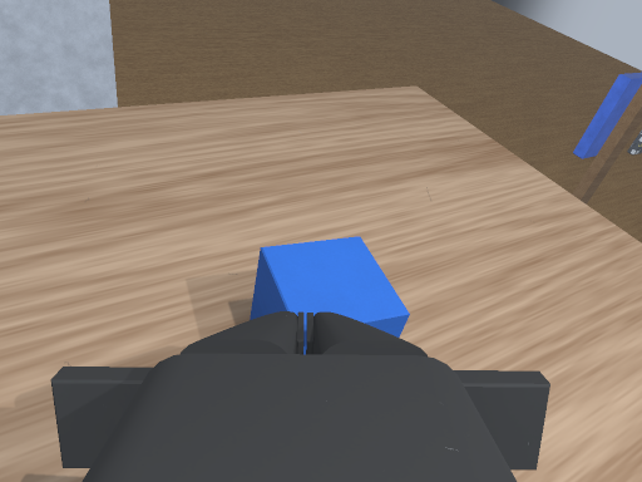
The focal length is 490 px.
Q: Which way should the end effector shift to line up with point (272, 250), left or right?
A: left
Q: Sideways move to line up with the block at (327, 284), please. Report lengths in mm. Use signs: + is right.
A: 8
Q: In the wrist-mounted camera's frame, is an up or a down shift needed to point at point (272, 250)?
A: up
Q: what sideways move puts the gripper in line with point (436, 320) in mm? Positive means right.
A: 59
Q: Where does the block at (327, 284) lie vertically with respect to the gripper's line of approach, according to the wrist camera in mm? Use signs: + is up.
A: 4
